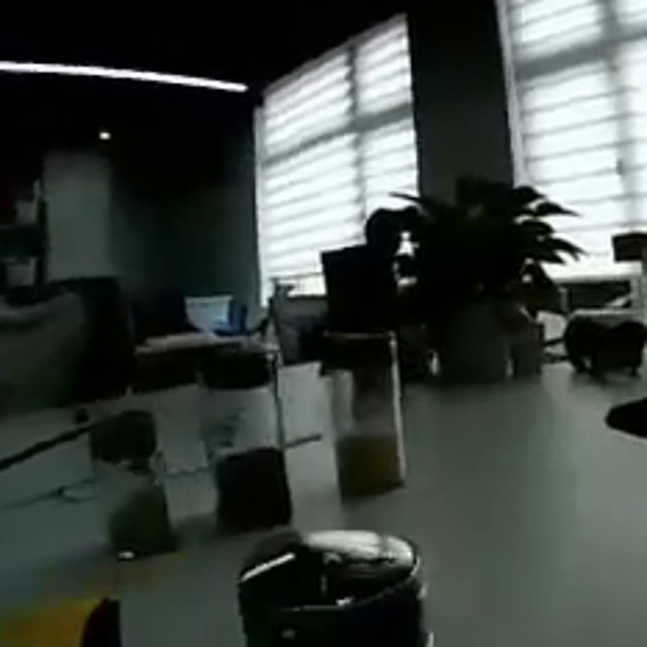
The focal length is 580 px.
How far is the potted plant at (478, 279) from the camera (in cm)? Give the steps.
Physical size ≈ 31.0 cm
Edges: (414, 301), (577, 247)
Size in pixels = sqrt((577 - 414)^2 + (301 - 247)^2) = 172 px
Depth = focal length * physical size / size in pixels = 580 * 31.0 / 172 = 104.5 cm
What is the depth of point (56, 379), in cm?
100.9
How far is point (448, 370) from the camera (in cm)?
101.4
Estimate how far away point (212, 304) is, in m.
3.557
